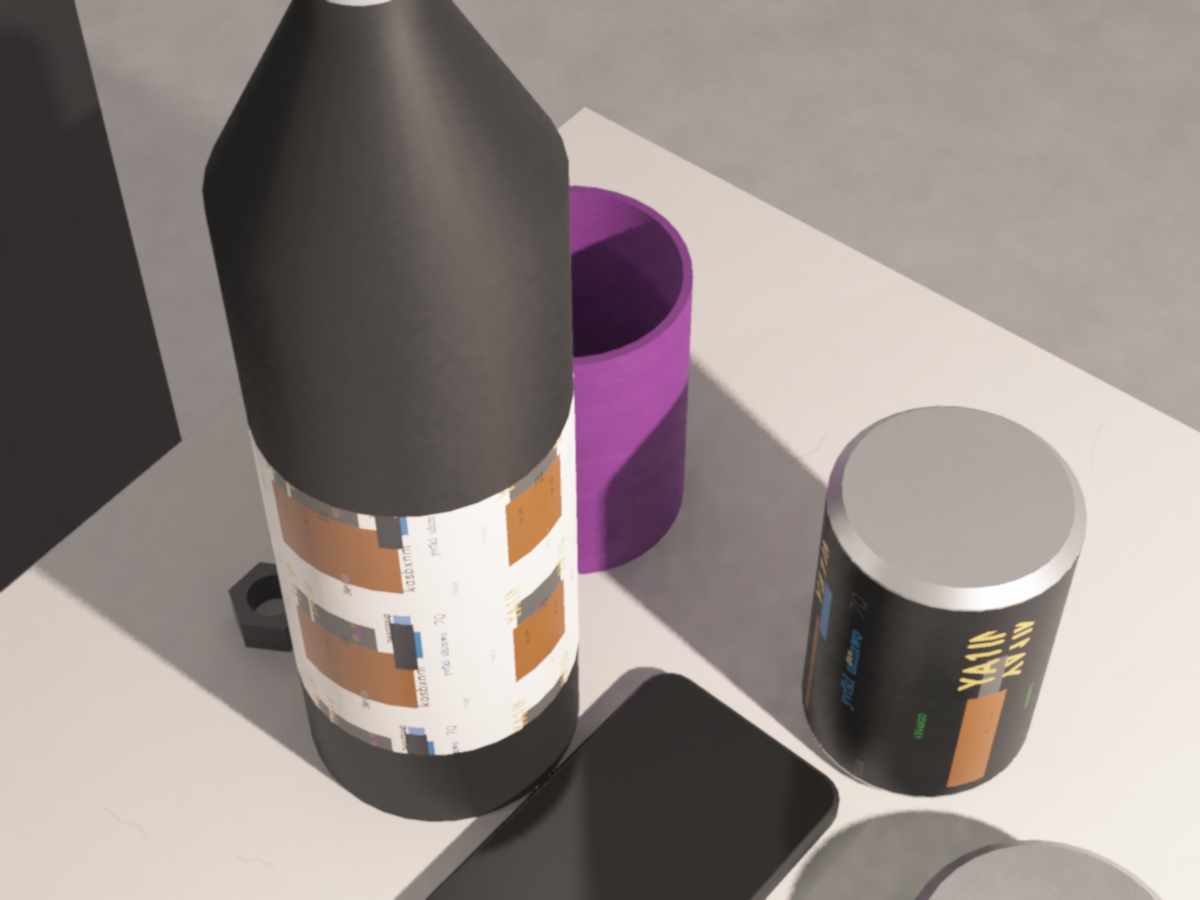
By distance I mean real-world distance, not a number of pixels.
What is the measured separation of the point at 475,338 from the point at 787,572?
0.25 meters

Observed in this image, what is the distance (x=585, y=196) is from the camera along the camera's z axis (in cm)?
68.2

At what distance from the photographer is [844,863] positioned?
0.64 metres

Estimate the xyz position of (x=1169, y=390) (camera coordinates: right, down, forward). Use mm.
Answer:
(496, -52, 1826)

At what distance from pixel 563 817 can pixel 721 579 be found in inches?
4.34

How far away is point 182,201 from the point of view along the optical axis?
1981mm

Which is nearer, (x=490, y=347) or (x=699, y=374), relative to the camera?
(x=490, y=347)

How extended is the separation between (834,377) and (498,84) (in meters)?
0.32

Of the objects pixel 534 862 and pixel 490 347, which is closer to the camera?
pixel 490 347

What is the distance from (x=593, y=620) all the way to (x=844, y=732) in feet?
0.33

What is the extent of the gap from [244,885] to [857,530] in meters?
0.22

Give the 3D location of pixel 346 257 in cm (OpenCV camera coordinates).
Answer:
(-5.7, -4.3, 47.1)

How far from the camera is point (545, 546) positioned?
575mm

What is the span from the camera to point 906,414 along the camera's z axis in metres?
0.61

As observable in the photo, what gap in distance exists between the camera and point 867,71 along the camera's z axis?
2.10 metres

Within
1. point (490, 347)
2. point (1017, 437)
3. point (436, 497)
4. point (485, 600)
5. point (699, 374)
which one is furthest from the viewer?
point (699, 374)

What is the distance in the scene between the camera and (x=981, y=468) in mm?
602

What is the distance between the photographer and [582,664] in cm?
69.1

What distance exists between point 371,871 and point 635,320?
206mm

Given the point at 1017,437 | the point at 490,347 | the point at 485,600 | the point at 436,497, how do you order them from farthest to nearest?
the point at 1017,437 > the point at 485,600 > the point at 436,497 > the point at 490,347

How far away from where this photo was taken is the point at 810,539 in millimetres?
724

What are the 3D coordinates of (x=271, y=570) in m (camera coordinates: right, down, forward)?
(-0.110, 0.040, 0.699)
